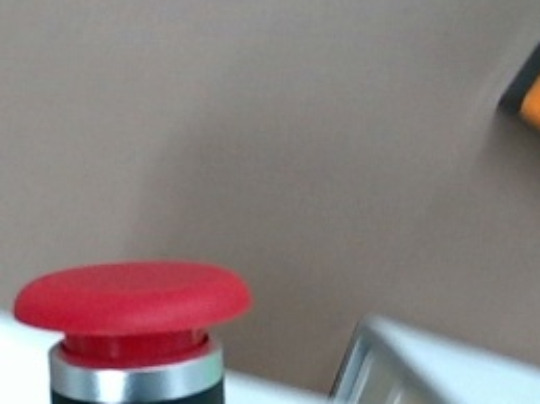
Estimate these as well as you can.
Question: What is the real-world size of the red button at its longest in m?
Answer: 0.037 m.

Question: How far is the red button from where the picture was taken in m?
Answer: 0.128 m.

